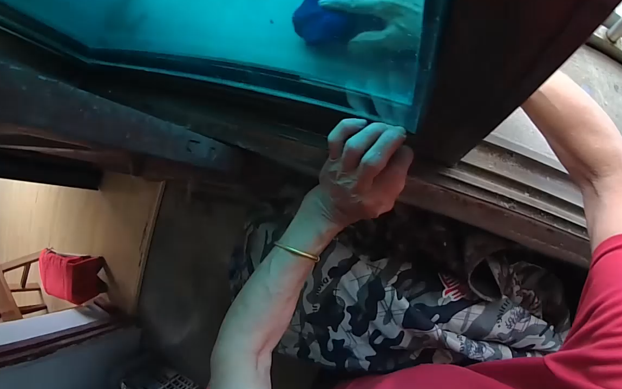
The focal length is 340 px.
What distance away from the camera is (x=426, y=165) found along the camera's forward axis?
0.34 m

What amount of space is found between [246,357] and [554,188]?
1.285 feet

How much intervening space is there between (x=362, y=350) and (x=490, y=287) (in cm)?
20.6

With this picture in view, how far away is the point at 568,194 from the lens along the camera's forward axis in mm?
299

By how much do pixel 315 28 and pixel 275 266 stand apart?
278 millimetres

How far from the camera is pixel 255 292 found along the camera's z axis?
35.5 cm

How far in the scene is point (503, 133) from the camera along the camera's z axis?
1.078ft

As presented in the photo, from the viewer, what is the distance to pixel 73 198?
1624 mm

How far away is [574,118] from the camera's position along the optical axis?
209mm

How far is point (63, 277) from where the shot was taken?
1.28 m

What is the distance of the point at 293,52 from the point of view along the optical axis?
0.38 m

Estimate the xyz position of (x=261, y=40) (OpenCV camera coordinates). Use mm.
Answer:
(-65, -203, 406)

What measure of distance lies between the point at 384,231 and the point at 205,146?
0.30 metres

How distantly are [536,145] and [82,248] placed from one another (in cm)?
211.1

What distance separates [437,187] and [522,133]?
12.4 cm

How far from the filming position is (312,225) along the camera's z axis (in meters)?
0.38

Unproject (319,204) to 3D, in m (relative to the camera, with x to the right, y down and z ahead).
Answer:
(0.009, 0.012, 0.381)

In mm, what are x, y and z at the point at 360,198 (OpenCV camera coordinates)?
(47, 4, 319)
